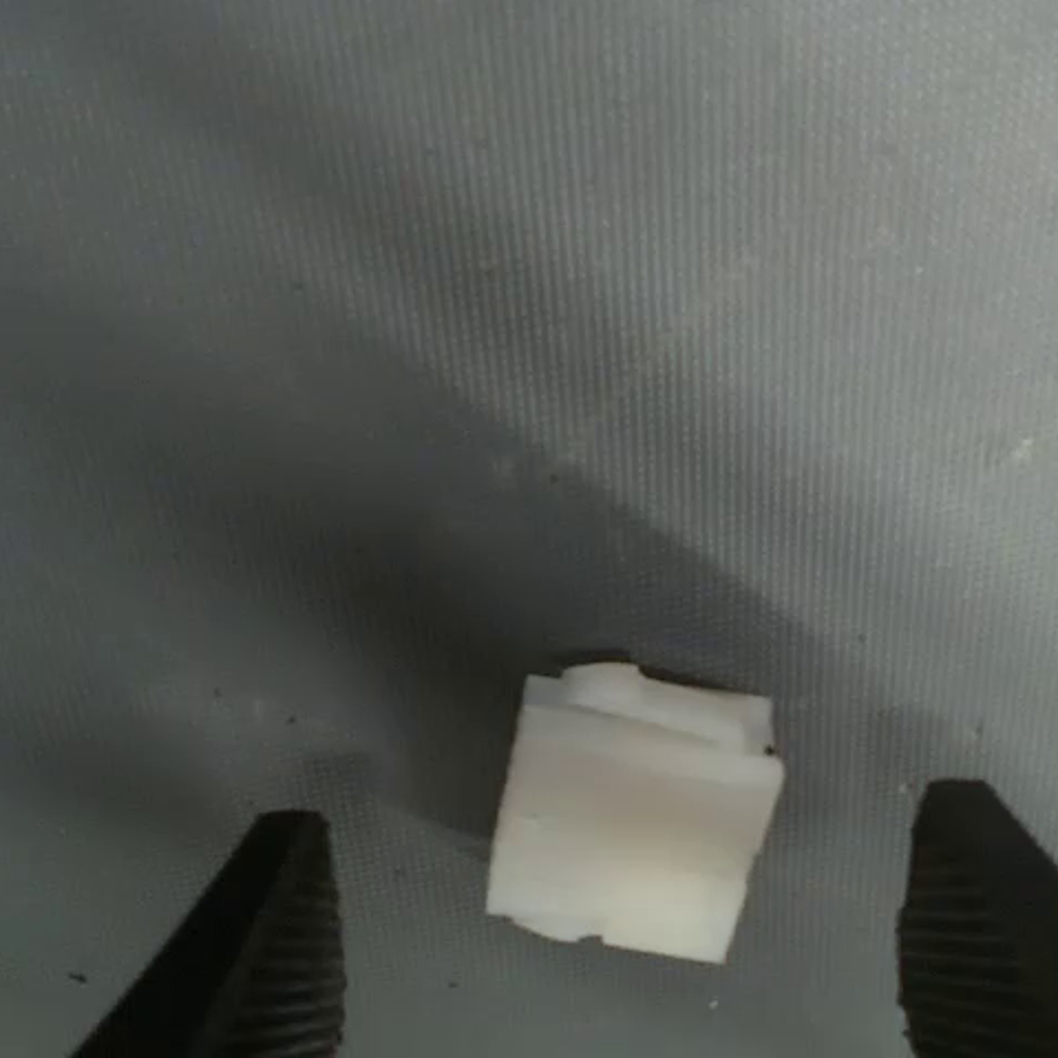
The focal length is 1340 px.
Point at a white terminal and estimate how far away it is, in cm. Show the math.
Pixel: (643, 783)
Edges: (507, 785), (763, 836)
Apparent span = √((763 − 507)² + (836 − 785)²) = 261 px
True span ≈ 2.5 cm
Distance = focal length × true span / apparent span = 1340 × 2.5 / 261 = 12.8 cm
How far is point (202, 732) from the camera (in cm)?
13.4
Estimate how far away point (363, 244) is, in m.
0.110
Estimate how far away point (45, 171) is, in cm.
10.7
